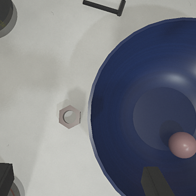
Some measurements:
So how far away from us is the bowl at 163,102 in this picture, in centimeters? 24.7 centimeters
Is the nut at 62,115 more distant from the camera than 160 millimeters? Yes
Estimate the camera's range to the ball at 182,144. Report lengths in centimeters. 21.1 centimeters
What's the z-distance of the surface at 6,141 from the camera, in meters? 0.235 meters
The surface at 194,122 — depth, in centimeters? 24.6 centimeters
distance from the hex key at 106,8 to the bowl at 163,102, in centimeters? 14.7 centimeters
